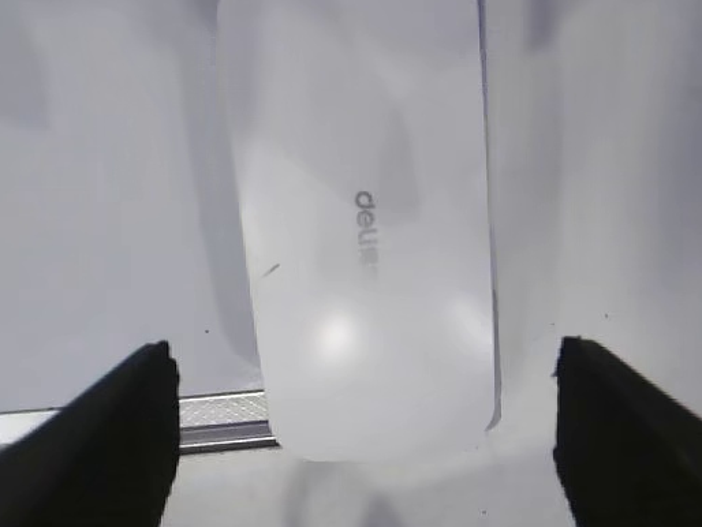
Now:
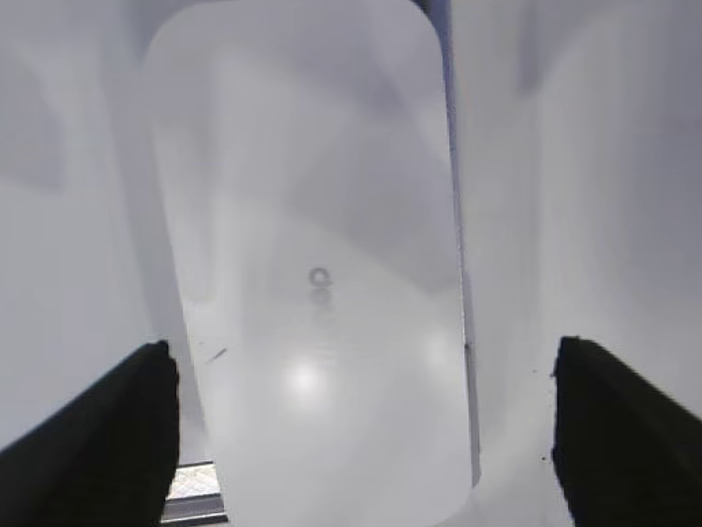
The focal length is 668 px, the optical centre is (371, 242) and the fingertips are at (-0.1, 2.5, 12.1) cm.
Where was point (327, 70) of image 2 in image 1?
[376, 19]
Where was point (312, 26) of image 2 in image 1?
out of view
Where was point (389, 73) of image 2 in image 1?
[431, 22]
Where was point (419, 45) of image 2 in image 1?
[459, 1]
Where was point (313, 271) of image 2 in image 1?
[359, 194]
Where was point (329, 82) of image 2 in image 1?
[378, 31]
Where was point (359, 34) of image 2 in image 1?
out of view
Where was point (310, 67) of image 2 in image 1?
[362, 16]
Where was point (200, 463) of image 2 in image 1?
[250, 391]
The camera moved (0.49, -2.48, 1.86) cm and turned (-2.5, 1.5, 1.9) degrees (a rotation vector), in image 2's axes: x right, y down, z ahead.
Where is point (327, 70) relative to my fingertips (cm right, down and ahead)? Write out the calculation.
Match in image 1: (376, 19)
Lens distortion: small
With the camera's turn undone = (376, 19) rotated by (2.5, -1.5, -1.9) degrees = (350, -14)
Parallax in y = -14 - 70 = -84 px
Pixels from centre = -14 - 242 = -256 px
Depth = (focal length * move down - pixels from centre * move ahead) / parallax = (668 * (-2.48) - (-256) * 1.86) / (-84) = (-1656.64 - (-476.16)) / (-84) = -1180.48 / (-84) = 14.1 cm
Right of the camera = (x - centre x) * depth / focal length = (327 - 371) * 14.1 / 668 = -0.9 cm
Down from the camera = (y - centre y) * depth / focal length = (70 - 242) * 14.1 / 668 = -3.6 cm
From the fingertips = (right, down, depth) - fingertips = (-0.9, -3.6, 14.1) - (-0.1, 2.5, 12.1) = (-0.8, -6.1, 2.0) cm
Is that point where the fingertips would close? no
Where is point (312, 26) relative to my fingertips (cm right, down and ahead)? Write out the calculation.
Match in image 1: out of view, so can't triangulate
Estimated depth ≈ 14.6 cm
Right of the camera = (x - centre x) * depth / focal length = (312 - 371) * 14.6 / 668 = -1.3 cm
Down from the camera = (y - centre y) * depth / focal length = (26 - 242) * 14.6 / 668 = -4.7 cm
From the fingertips = (right, down, depth) - fingertips = (-1.3, -4.7, 14.6) - (-0.1, 2.5, 12.1) = (-1.2, -7.2, 2.5) cm
Is that point where the fingertips would close? no
